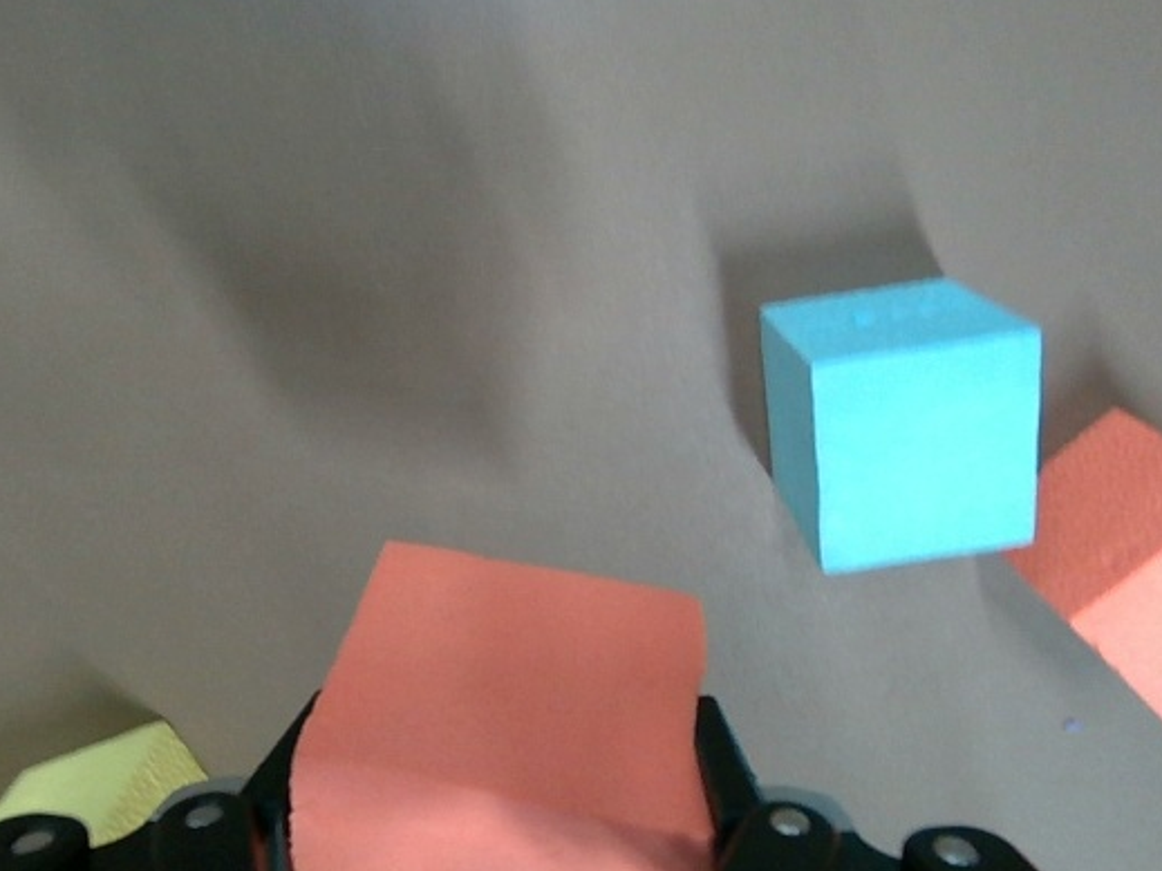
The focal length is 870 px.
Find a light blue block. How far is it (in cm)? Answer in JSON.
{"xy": [905, 388], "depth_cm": 21.8}
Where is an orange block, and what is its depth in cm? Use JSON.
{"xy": [1154, 556], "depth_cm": 23.9}
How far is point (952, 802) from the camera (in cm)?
34.7
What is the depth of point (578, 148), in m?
0.250
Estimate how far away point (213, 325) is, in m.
0.266
